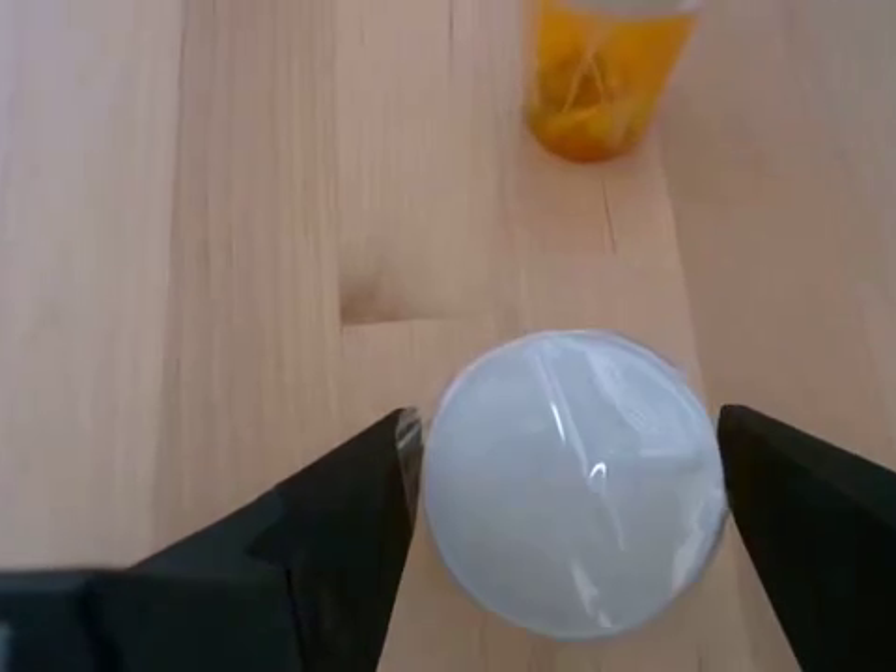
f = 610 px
- sideways offset of the white cap at (570, 480) from fingertips: 4 mm left
